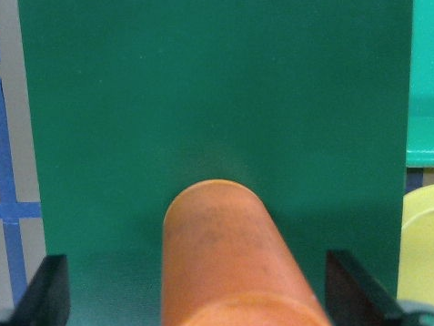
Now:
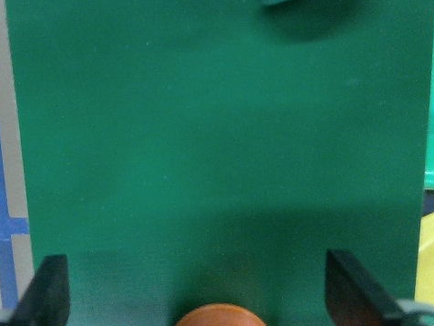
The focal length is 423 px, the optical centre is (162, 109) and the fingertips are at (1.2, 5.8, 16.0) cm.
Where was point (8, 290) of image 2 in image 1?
[17, 273]
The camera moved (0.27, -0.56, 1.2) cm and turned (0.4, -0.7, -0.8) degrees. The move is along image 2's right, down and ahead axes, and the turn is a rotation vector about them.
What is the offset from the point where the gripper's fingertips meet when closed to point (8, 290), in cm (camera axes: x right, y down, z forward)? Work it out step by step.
In image 1: (17, 273)
Lens distortion: small, but the parallax is too slight for a reliable depth
Estimated depth ≈ 24.8 cm
Right of the camera = (x - centre x) · depth / focal length = (8 - 162) · 24.8 / 423 = -9.0 cm
Down from the camera = (y - centre y) · depth / focal length = (290 - 109) · 24.8 / 423 = 10.6 cm
From the fingertips = (right, down, depth) - fingertips = (-9.0, 10.6, 24.8) - (1.2, 5.8, 16.0) = (-10.2, 4.8, 8.8) cm
Between the fingers? no
